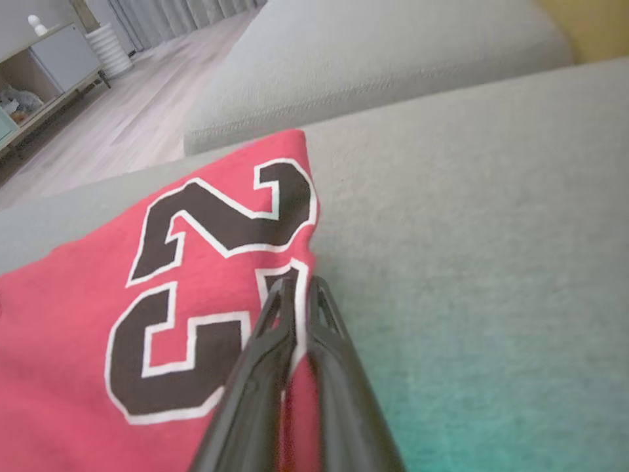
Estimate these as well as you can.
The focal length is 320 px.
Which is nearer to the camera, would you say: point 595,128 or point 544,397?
point 544,397
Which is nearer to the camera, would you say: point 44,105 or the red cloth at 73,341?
the red cloth at 73,341
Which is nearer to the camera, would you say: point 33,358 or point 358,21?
point 33,358
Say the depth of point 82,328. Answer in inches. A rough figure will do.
5 in
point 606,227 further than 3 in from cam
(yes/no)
yes
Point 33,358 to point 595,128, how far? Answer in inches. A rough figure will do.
12 in
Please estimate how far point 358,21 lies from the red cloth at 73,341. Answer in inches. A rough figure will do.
22 in
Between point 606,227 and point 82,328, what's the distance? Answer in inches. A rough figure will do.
9 in
